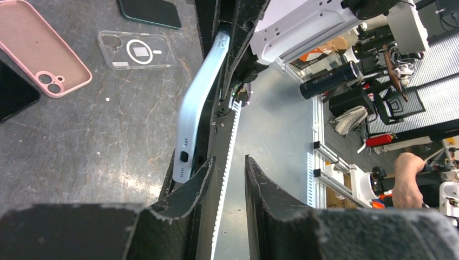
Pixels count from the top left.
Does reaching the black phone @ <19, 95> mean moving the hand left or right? left
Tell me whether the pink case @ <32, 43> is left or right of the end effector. left
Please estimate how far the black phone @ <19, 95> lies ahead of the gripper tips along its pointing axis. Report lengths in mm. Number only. 166
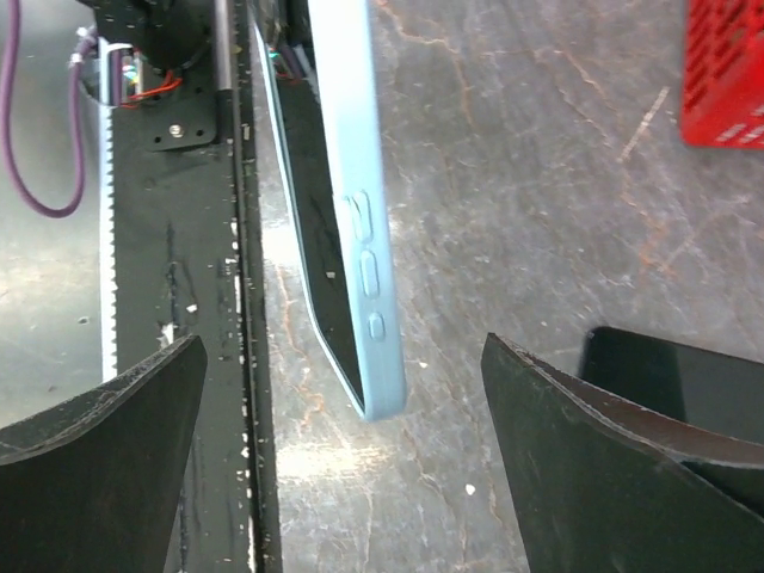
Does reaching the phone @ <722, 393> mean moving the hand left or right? right
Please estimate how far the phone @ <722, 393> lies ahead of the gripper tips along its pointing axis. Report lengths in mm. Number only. 87
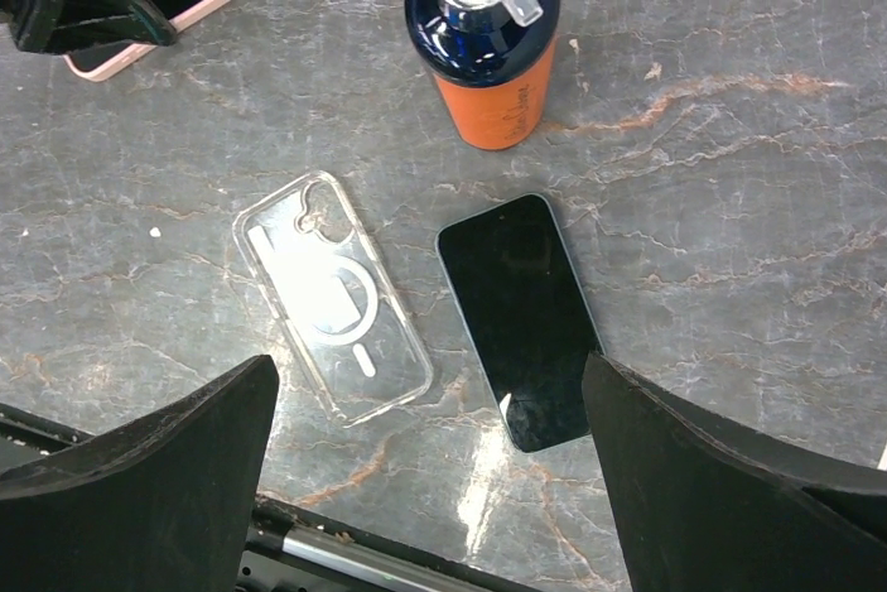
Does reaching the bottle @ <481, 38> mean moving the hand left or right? right
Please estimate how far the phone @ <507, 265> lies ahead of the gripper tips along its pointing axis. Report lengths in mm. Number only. 138
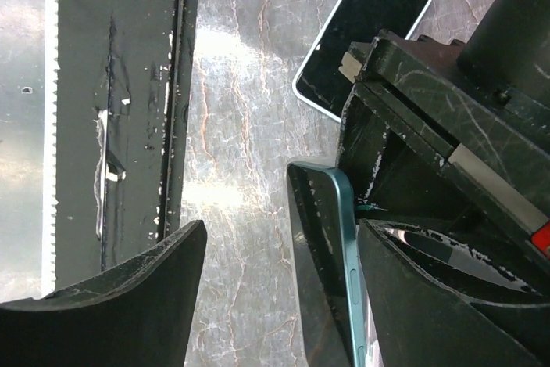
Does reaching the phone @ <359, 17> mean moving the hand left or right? right
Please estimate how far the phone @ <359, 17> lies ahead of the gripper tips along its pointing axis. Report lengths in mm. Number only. 243
